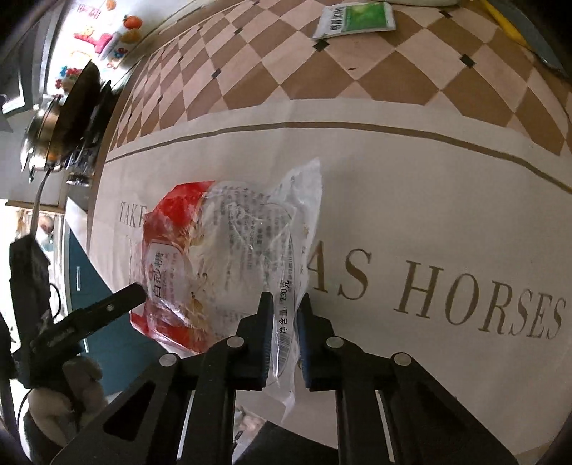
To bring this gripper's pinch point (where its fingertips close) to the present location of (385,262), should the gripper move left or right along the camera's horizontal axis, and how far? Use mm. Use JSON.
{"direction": "right", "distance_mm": 54}

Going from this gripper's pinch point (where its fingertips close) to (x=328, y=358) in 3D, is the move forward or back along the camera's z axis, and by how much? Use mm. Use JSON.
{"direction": "back", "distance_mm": 55}

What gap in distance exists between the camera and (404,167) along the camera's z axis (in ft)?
0.355

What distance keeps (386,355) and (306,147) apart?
0.458 ft

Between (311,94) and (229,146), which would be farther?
(229,146)

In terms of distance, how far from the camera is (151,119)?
0.241 meters

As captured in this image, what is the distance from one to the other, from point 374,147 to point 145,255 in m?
0.231

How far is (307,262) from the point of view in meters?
0.120

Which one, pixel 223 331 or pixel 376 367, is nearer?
pixel 376 367

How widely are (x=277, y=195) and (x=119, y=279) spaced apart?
277mm

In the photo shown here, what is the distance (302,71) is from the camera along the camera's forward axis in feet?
0.462

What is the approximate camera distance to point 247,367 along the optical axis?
6.9cm

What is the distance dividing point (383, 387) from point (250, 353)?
2.05 inches

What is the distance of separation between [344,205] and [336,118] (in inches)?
2.38

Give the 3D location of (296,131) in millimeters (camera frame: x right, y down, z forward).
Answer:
(8, -76, 141)

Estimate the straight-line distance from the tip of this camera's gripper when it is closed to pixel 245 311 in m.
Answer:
0.033

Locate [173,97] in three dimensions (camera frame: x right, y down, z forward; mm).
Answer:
(-148, -189, 221)

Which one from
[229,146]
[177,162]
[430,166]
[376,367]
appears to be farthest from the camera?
[177,162]

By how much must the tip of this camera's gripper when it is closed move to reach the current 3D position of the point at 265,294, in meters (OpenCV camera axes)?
(-0.012, -0.007, -0.010)

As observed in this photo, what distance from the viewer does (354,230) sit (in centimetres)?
12.2

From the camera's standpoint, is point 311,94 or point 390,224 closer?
point 390,224

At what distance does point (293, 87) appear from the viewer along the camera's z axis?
0.143 meters

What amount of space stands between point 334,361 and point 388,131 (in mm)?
126

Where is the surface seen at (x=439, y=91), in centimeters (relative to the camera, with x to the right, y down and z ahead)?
(10.4, -10.0, 9.5)

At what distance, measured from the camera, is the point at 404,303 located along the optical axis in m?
0.107

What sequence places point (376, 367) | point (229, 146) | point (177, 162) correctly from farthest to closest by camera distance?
point (177, 162) → point (229, 146) → point (376, 367)

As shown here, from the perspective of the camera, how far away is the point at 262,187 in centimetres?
14.9
